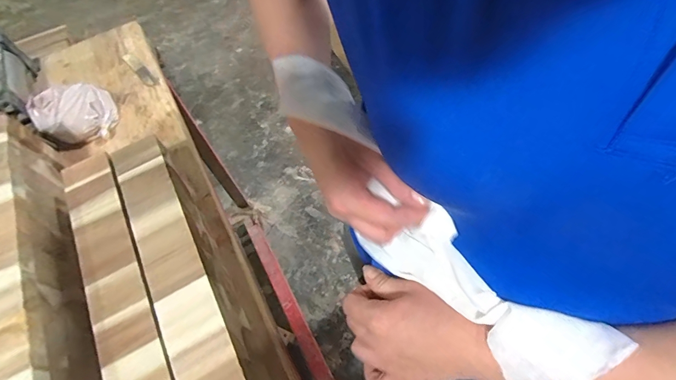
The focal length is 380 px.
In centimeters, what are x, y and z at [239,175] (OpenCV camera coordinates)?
(-38.7, -5.7, 147.2)

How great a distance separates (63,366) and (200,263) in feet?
0.46

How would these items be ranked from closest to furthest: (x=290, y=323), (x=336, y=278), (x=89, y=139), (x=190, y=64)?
(x=89, y=139) → (x=290, y=323) → (x=336, y=278) → (x=190, y=64)

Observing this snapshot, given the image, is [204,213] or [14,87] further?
[14,87]

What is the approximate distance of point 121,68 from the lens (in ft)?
2.04

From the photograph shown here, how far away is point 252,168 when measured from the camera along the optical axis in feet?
4.89

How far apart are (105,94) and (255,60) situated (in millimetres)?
1290

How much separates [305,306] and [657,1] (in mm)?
1182

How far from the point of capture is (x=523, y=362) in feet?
0.81

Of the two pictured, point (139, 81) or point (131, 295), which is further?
point (139, 81)

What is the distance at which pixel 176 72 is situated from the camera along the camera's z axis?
178.3 centimetres

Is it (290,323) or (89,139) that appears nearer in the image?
(89,139)

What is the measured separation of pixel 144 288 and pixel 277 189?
3.595 feet

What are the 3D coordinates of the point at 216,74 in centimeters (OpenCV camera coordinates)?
(-57.7, -54.6, 177.9)

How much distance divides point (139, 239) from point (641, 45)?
39.1 centimetres

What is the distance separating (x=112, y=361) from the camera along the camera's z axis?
31.1 cm

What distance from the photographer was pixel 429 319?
11.21 inches

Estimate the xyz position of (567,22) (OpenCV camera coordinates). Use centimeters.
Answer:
(8.4, -6.1, 13.7)

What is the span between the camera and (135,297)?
0.34 m

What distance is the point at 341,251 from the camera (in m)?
1.29

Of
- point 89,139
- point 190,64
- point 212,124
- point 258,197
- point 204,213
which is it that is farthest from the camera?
point 190,64

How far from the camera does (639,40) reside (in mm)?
129

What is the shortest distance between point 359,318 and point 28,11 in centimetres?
257.0
